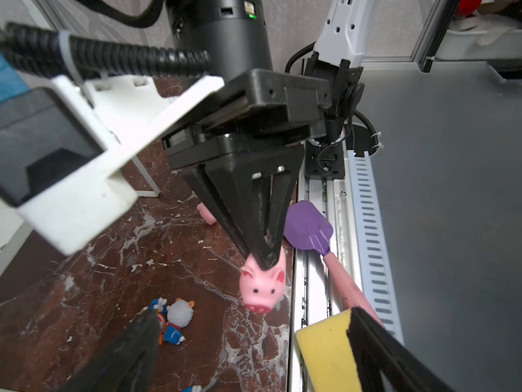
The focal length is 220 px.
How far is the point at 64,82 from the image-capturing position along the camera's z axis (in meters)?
0.072

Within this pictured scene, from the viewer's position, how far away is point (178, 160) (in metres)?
0.138

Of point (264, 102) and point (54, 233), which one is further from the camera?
point (264, 102)

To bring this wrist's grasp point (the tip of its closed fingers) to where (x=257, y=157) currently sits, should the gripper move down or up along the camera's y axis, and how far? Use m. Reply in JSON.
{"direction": "up", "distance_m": 0.070}

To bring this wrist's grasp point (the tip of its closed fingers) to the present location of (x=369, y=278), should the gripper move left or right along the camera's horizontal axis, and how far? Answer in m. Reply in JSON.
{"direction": "right", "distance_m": 0.151}

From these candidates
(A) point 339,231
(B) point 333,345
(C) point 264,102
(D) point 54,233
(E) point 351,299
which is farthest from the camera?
(A) point 339,231

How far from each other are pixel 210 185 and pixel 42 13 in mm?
886

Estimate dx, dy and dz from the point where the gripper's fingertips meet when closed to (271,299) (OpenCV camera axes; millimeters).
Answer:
(11, 12, 49)

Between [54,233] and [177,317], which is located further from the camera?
[177,317]

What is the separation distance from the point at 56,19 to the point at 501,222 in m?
1.127

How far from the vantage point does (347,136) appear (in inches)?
17.70

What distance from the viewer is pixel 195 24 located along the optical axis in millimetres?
110

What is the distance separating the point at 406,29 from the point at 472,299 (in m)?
0.588

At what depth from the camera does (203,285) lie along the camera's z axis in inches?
12.39

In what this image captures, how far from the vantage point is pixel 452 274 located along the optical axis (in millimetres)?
301

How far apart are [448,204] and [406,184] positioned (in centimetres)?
6.3

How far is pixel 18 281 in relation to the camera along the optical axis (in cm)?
33.4

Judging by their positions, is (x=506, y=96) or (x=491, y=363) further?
(x=506, y=96)

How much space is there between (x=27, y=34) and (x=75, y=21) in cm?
86.2

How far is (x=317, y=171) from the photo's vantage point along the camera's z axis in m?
0.399

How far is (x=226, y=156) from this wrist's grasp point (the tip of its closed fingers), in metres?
0.071

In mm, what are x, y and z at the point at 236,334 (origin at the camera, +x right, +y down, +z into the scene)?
(-32, 164, 279)

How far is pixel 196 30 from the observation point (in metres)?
0.110

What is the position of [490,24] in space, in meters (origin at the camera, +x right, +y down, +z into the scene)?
(0.530, -0.371, 0.524)

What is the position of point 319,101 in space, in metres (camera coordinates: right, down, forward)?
(0.031, -0.047, 0.118)

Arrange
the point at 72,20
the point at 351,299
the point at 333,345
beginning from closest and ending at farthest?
the point at 333,345
the point at 351,299
the point at 72,20

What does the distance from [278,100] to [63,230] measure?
0.090 metres
